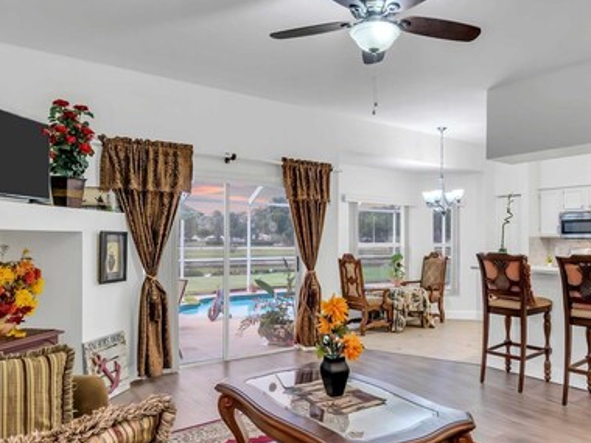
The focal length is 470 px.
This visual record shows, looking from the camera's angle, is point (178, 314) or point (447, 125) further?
point (447, 125)

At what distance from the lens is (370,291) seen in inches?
273

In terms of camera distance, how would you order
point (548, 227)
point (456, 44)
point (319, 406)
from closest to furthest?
point (319, 406) < point (456, 44) < point (548, 227)

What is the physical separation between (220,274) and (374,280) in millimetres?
3416

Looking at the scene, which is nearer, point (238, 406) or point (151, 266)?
point (238, 406)

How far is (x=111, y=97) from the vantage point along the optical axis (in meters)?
4.62

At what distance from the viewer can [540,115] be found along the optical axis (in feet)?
14.1

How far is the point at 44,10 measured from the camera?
3494 millimetres

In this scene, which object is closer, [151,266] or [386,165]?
[151,266]

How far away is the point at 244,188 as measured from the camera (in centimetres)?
544

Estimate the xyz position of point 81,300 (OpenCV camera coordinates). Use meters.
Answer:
(-1.69, 0.65, 3.96)

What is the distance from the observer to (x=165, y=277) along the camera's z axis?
16.1 ft

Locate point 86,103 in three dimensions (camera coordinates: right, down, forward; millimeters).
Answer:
(-1827, -1035, 4481)

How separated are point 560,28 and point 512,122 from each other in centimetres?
126

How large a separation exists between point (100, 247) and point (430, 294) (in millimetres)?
4957

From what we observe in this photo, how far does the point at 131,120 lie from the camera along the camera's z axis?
15.5 ft

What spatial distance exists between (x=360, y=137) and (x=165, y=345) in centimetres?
346

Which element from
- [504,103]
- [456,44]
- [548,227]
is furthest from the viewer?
[548,227]

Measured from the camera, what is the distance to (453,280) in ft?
25.7

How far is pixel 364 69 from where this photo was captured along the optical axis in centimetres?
439

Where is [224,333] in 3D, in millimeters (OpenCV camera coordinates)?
(-757, 1241, 5251)

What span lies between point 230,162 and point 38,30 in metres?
2.06

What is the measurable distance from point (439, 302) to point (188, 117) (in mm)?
4660
